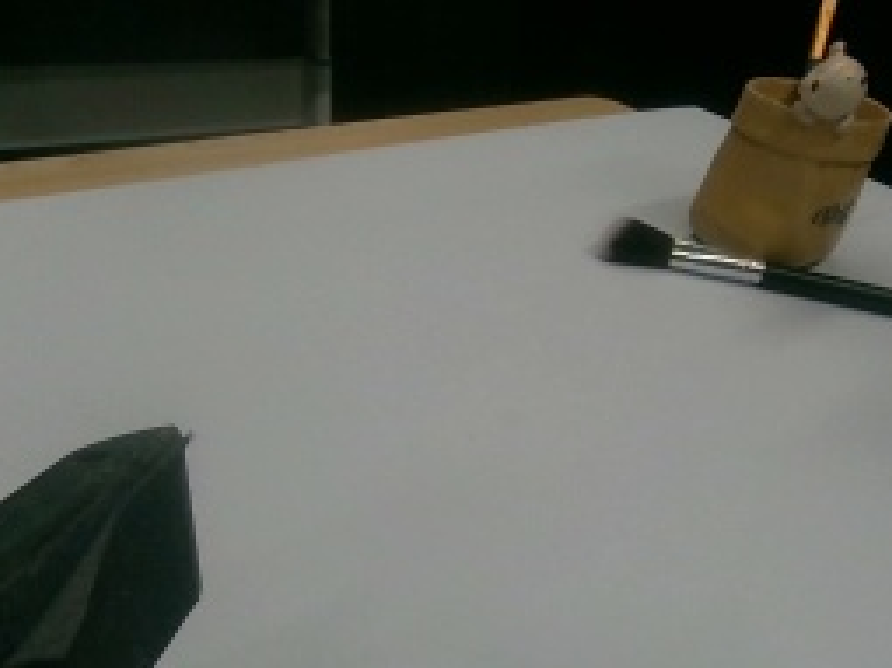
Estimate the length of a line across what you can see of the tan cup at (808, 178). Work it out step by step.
True size ≈ 7.1 cm
Edge pixels: (724, 141), (855, 200)
Size in pixels = √((855 − 724)² + (200 − 141)²) = 144 px
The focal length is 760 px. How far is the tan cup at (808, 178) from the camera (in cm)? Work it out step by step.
Depth = focal length × true size ÷ size in pixels = 760 × 7.1 ÷ 144 = 37.5 cm
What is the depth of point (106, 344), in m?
0.27
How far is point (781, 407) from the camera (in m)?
0.30
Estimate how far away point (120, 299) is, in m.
0.30
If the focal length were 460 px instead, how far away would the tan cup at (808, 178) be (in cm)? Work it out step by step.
Depth = focal length × true size ÷ size in pixels = 460 × 7.1 ÷ 144 = 22.7 cm
